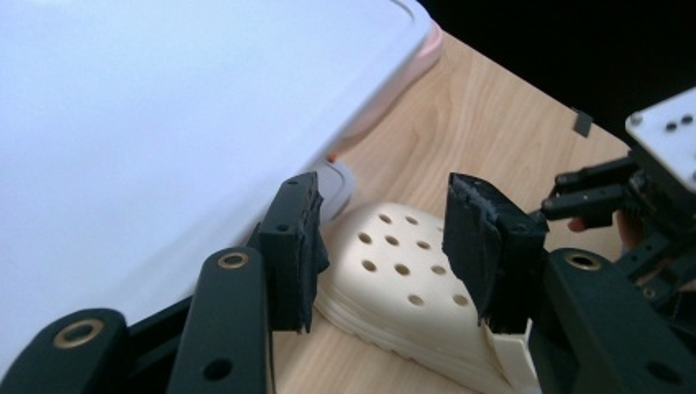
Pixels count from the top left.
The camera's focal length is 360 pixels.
Prompt: Could you estimate how far pixel <665, 158> is from the camera?
Response: 195 millimetres

Prompt: Pixel <665, 158> is how far from pixel <232, 266>?
Response: 237 millimetres

Prompt: Compare the depth of pixel <278, 271> and pixel <399, 212>; which is closer to the camera?
Response: pixel <278, 271>

